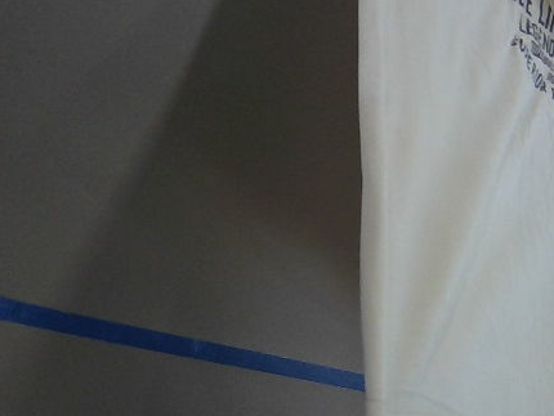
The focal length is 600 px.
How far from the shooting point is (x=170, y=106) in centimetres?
32.1

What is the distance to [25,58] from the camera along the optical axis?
29.7 cm

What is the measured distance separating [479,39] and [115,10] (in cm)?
19.8

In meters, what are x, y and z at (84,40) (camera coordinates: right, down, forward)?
(-0.095, -0.083, 0.306)

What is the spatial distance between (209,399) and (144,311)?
62mm

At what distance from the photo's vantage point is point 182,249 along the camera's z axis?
330 millimetres

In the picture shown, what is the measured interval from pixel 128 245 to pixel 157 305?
0.04 metres

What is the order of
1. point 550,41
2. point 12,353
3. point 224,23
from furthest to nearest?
1. point 550,41
2. point 224,23
3. point 12,353

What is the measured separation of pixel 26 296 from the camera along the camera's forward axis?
0.30m

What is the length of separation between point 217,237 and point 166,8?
0.12 metres

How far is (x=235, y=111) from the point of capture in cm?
33.4

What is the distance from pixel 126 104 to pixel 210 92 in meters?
0.04

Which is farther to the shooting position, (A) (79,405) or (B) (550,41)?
(B) (550,41)

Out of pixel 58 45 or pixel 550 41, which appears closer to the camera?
pixel 58 45

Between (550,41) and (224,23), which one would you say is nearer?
(224,23)

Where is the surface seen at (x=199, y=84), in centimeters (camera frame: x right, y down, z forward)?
(-4.2, -6.6, 32.6)

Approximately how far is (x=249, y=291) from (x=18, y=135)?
0.14 m

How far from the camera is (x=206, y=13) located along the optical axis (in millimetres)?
326

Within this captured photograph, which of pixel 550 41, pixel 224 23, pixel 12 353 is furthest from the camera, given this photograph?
pixel 550 41

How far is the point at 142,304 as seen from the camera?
0.32m

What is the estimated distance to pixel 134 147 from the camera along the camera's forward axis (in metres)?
0.32

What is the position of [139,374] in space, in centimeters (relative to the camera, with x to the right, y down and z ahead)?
(-7.1, 8.6, 32.0)

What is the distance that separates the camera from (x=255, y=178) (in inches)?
13.43
